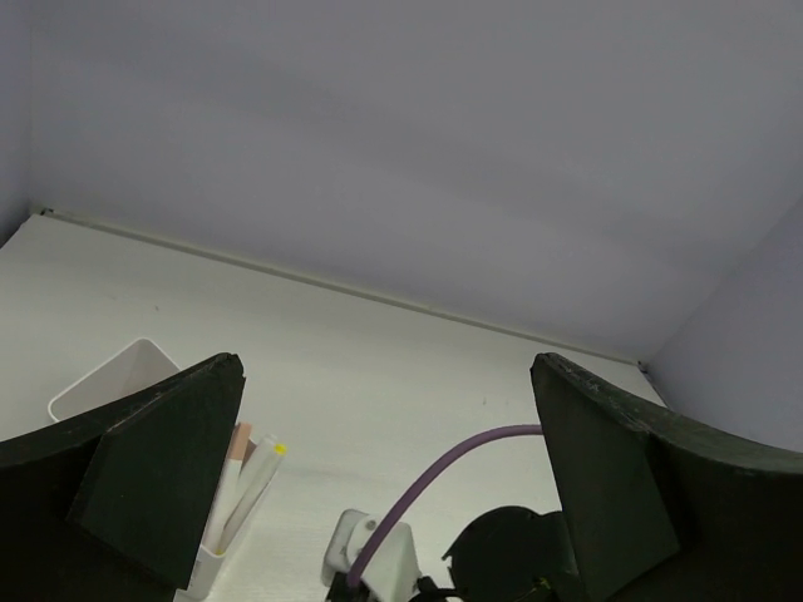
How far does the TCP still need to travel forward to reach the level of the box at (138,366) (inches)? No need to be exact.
About 5 in.

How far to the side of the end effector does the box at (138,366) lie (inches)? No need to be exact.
8 in left.

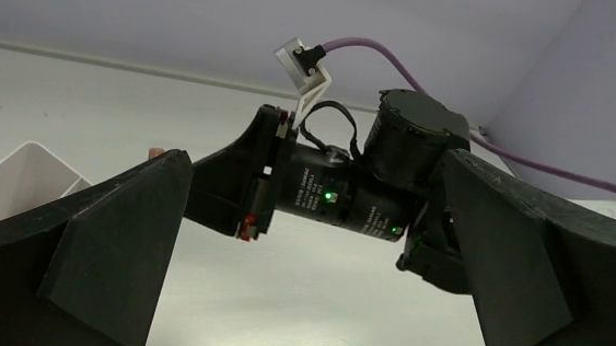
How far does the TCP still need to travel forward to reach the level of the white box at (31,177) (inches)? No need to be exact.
About 4 in.

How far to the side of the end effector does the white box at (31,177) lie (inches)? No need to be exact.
10 in left.

